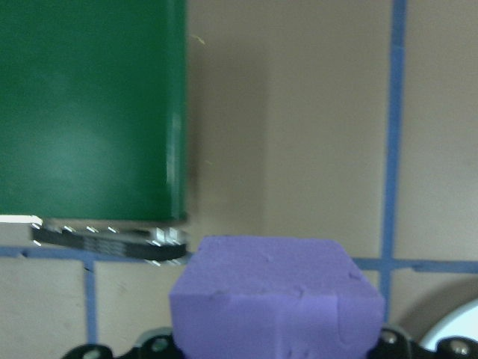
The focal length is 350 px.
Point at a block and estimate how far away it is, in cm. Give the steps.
Pixel: (276, 295)
Edges: (169, 297), (382, 297)
Size in the image = 382 - 169 = 213 px
Physical size ≈ 6.5 cm
Distance = focal length · physical size / size in the image = 350 · 6.5 / 213 = 10.7 cm
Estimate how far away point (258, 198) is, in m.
0.272
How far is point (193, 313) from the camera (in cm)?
10.6
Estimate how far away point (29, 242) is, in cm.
29.7
